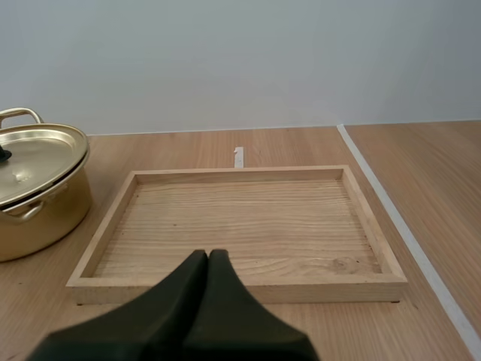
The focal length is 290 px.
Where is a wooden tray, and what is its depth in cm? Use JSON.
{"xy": [299, 232], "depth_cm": 28.3}
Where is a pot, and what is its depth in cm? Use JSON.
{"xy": [46, 198], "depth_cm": 25.9}
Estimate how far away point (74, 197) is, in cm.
29.6
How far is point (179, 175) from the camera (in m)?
0.349
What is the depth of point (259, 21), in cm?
38.9
